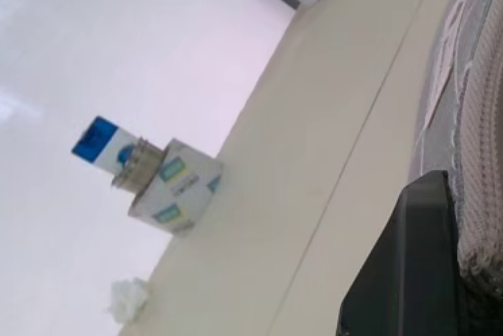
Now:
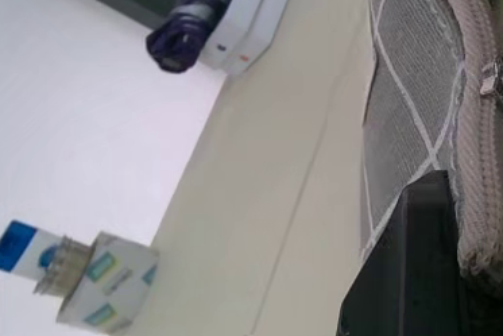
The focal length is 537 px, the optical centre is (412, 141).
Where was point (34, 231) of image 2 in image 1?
[115, 129]
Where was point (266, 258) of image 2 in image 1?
[335, 167]
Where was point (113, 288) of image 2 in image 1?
[181, 190]
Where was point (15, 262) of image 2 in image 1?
[97, 155]
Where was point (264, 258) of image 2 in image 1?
[333, 167]
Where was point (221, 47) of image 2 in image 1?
out of view
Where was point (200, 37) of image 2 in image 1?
out of view
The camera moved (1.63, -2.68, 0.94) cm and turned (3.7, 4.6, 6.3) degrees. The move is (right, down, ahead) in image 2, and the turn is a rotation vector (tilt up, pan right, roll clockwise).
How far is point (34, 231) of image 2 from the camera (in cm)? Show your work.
In image 1: (115, 129)
Lens distortion: too large to triangulate
Estimated depth ≈ 47.0 cm
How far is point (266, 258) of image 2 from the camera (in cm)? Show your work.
In image 1: (335, 167)
Lens distortion: small
Corrected for the turn = (335, 167) rotated by (-3.7, -4.6, -6.3) degrees = (295, 213)
Parallax in y = 213 − 258 = -45 px
Pixels from centre = 213 − 141 = 72 px
Depth = (focal length × move down − pixels from centre × move ahead) / parallax = (537 × (-2.68) − 72 × 0.94) / (-45) = (-1439.16 − 67.68) / (-45) = -1506.84 / (-45) = 33.5 cm
